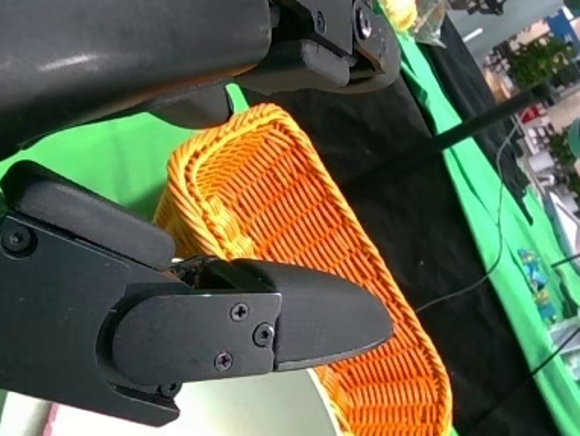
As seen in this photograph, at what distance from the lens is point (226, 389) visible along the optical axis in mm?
327

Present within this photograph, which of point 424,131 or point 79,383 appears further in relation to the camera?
point 424,131

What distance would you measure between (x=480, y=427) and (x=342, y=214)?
0.686 metres

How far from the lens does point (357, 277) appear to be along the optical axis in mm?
483

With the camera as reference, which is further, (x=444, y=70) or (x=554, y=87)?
(x=444, y=70)

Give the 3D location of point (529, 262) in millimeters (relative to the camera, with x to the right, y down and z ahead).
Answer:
(432, 80, 1081)

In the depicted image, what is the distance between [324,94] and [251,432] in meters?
0.730

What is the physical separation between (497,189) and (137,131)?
85.3 centimetres

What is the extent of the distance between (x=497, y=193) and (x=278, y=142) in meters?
0.752

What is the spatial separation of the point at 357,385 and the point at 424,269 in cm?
52.6

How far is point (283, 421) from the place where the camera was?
1.067 feet

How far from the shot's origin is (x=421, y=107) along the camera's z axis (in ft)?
3.191

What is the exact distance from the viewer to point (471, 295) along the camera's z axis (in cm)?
95.0

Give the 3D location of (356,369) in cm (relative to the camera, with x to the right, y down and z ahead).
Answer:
(5.5, 12.7, 49.9)

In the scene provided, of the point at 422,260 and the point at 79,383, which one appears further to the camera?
the point at 422,260

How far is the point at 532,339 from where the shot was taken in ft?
3.058

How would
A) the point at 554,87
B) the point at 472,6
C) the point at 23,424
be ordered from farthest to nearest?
1. the point at 472,6
2. the point at 554,87
3. the point at 23,424

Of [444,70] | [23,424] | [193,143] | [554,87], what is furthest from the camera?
[444,70]

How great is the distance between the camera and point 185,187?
12.57 inches

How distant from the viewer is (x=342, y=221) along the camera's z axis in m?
0.481

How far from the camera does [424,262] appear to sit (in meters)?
0.991

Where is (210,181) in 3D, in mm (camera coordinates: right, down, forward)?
(-59, -27, 440)
